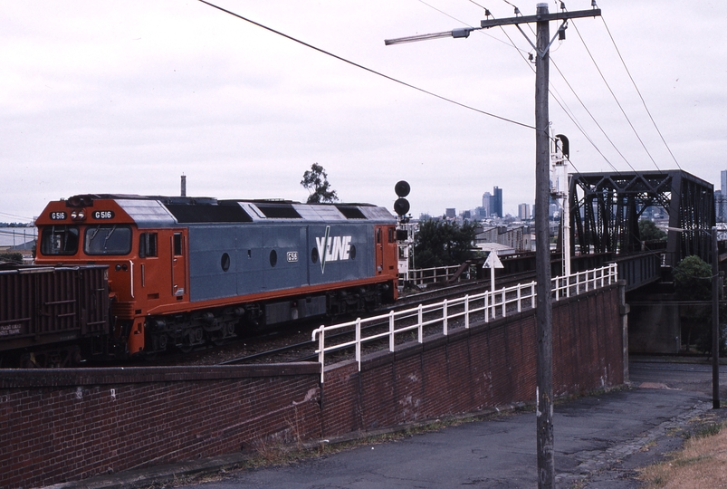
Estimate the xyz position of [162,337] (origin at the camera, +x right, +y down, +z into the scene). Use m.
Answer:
(-4.42, 2.04, 17.08)

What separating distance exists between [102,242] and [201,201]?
3.20 m

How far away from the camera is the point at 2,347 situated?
13039 mm

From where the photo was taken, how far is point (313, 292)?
75.5 feet

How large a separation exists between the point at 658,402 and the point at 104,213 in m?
24.5

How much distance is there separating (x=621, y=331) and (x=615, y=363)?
244 cm

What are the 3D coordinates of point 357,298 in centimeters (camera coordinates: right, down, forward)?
(-21, 179, 2577)

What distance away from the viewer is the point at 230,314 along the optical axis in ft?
63.9

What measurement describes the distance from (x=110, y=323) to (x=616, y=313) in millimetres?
30144

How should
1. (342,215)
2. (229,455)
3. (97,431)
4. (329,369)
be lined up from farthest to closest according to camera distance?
(342,215) > (329,369) > (229,455) > (97,431)

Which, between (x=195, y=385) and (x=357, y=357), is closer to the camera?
(x=195, y=385)

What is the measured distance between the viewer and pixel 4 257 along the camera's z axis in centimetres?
2119

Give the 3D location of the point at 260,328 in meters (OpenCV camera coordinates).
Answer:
(-2.76, 2.24, 20.75)

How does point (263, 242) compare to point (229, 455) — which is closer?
point (229, 455)

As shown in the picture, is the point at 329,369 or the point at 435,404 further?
the point at 435,404

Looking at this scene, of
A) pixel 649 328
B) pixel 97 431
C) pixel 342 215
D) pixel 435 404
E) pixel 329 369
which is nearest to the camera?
pixel 97 431

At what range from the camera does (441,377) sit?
763 inches

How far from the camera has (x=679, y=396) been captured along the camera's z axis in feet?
116

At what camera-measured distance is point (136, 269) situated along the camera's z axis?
640 inches

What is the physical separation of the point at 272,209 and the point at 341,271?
3.99 metres

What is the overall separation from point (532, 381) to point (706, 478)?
13.3 meters

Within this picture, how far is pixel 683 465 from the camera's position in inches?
569

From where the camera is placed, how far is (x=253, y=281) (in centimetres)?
2023
